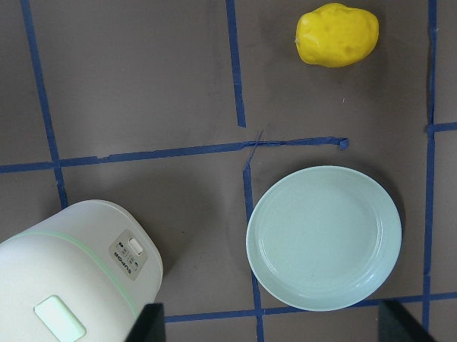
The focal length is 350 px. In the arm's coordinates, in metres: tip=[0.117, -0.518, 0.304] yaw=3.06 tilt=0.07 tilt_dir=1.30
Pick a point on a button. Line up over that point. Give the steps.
Button: pixel (136, 246)
Spot straight below the gripper: (255, 188)
Error right in the picture ≈ -0.138 m
Error up in the picture ≈ -0.052 m
Picture right, in the arm's axes = (cos(yaw), sin(yaw)) = (cos(3.06), sin(3.06)) = (-0.997, 0.082)
Picture up, in the arm's axes = (-sin(yaw), cos(yaw)) = (-0.082, -0.997)
Move = error right × picture right + error up × picture up = -0.138 × (-0.997, 0.082) + (-0.052) × (-0.082, -0.997) = (0.142, 0.041) m
New position = tip + move = (0.117, -0.518) + (0.142, 0.041) = (0.259, -0.477) m
Length of the move = √(0.142² + 0.041²) = 0.148 m
Lined up already (within 0.02 m)? 0.148 ≥ 0.02, so no
